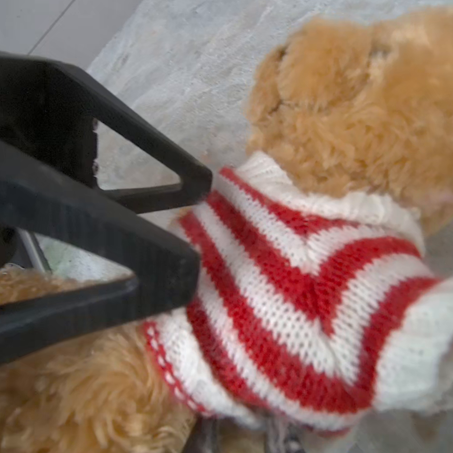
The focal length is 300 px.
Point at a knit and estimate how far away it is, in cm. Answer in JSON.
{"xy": [322, 330], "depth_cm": 8.0}
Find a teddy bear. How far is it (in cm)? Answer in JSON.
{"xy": [391, 110], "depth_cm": 10.2}
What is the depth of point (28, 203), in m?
0.062
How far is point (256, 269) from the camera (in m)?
0.091
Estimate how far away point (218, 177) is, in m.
0.131
